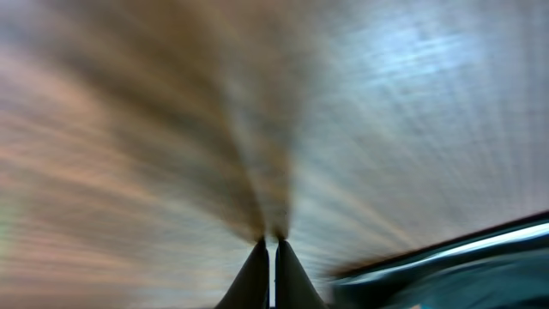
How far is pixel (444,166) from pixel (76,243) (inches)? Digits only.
3.7
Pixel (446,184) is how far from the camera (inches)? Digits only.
2.8
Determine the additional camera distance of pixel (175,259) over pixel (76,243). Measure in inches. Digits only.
0.8
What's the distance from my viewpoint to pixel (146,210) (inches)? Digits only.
2.5
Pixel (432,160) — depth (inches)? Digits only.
2.3
